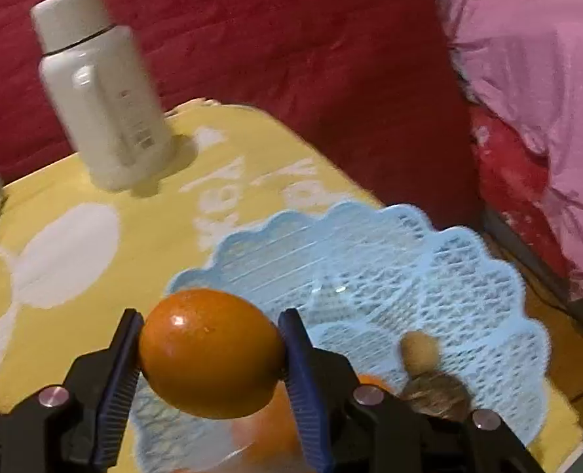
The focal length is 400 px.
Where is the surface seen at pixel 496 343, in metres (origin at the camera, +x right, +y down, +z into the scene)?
(0.118, 0.059, 0.201)

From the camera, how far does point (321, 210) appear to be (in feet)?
1.184

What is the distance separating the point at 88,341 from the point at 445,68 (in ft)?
3.850

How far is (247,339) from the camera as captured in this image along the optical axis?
0.103m

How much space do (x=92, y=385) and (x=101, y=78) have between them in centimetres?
38.9

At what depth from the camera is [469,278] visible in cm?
23.0

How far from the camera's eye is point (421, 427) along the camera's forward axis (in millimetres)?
77

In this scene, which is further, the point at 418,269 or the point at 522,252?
the point at 522,252

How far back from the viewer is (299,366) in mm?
96

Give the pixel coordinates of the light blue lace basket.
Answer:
[467, 288]

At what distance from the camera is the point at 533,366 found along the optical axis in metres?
0.168

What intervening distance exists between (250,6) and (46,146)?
62.2 cm

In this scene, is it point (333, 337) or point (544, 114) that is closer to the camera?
point (333, 337)

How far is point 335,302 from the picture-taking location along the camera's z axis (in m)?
0.272

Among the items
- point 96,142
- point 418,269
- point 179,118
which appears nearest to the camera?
point 418,269

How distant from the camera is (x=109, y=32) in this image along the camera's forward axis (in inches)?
14.69

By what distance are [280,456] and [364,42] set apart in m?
1.047

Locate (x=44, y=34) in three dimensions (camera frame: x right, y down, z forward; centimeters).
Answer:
(-26.5, -22.9, 34.5)
